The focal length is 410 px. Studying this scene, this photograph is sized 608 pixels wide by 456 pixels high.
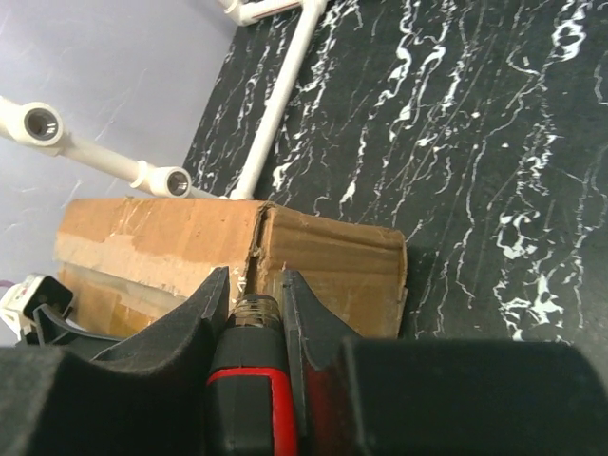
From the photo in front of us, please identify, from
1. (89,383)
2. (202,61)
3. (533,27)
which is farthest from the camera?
(202,61)

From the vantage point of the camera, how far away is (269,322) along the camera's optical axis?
0.111 meters

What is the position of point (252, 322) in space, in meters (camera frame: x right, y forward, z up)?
(-0.014, 0.108, -0.025)

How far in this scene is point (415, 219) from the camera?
1.409 feet

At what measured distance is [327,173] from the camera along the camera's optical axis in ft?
1.718

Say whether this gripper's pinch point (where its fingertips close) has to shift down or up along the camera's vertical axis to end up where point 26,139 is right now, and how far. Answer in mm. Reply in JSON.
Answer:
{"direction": "up", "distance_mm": 96}

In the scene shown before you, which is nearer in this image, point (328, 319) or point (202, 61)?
point (328, 319)

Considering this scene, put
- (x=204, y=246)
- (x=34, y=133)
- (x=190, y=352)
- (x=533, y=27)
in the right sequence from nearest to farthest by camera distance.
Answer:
1. (x=190, y=352)
2. (x=204, y=246)
3. (x=34, y=133)
4. (x=533, y=27)

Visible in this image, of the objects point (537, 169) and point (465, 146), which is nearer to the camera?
point (537, 169)

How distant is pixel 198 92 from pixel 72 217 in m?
0.459

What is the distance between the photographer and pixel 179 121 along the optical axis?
0.782 metres

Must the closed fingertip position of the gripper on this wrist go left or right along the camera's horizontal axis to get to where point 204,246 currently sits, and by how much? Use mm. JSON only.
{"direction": "left", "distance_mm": 45}

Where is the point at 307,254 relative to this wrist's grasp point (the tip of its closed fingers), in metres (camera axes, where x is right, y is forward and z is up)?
(0.019, 0.107, 0.003)

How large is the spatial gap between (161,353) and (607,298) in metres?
0.348

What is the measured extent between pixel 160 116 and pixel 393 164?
487 mm

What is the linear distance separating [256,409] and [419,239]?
36.5 cm

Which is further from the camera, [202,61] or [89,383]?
[202,61]

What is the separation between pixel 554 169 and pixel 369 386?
39.6 centimetres

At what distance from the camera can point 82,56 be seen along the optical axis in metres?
0.641

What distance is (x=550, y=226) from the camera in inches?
13.89

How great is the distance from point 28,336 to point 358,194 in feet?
1.158

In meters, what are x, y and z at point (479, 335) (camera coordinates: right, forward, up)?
(0.149, 0.359, -0.092)

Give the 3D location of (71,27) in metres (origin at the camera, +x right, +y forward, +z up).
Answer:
(-0.365, 0.621, 0.316)

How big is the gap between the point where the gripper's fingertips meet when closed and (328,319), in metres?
0.056

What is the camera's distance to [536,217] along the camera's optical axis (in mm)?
362

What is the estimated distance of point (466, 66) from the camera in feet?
1.478

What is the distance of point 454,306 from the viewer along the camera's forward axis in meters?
0.379
